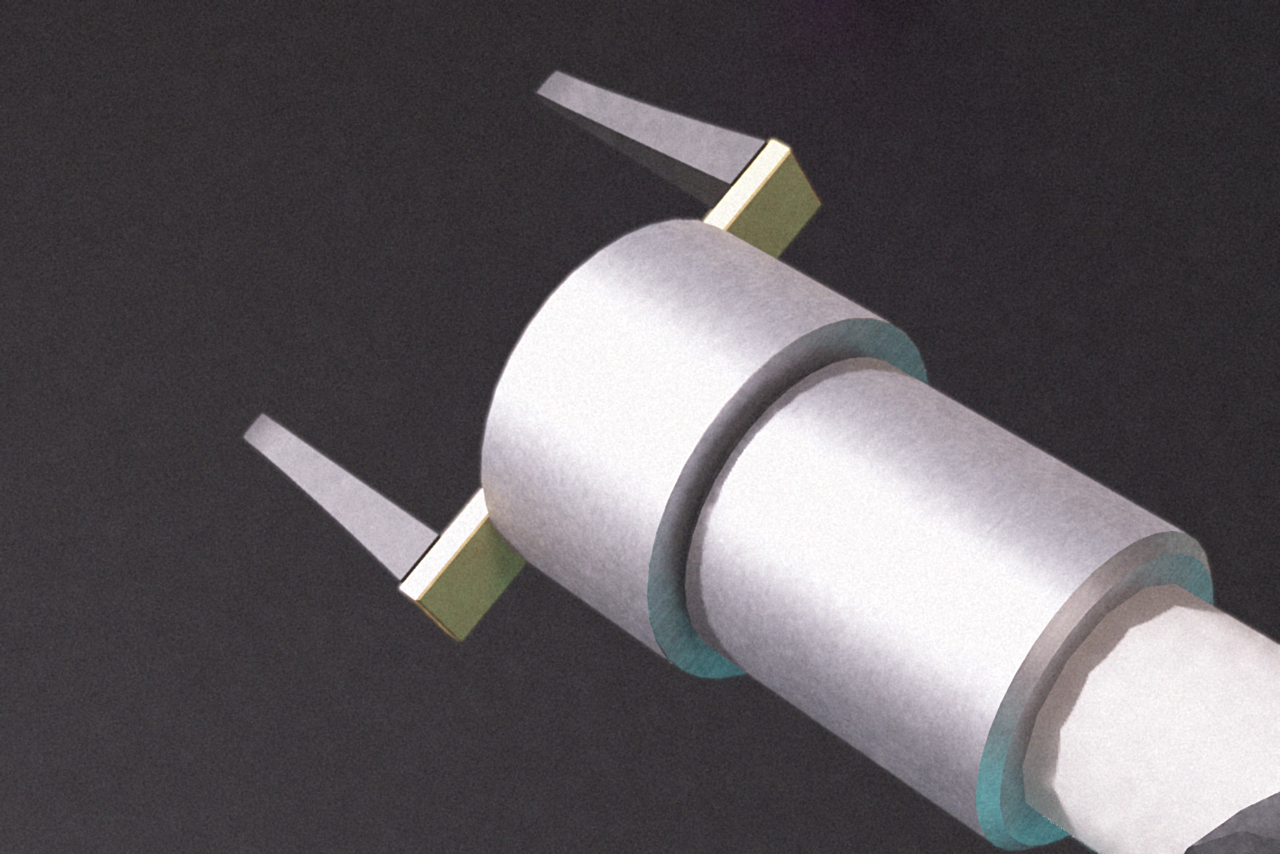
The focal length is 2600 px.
[request] Please tell me the depth of point [761, 499] as seen from the camera. I need it in m. Format: JSON
[reply] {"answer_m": 0.49}
[request] Check if point [1132, 775] is closer to camera than point [1185, 93]. Format: JSON
[reply] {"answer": true}
[request] From this vantage point, how far off is point [750, 688] (m)? Format: JSON
[reply] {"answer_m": 1.76}
[request] Point [2, 381] is less than 3 meters from camera, true? Format: JSON
[reply] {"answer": true}
[request] what is distance of point [307, 789] to the camera
I need it in m. Format: JSON
[reply] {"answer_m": 1.67}
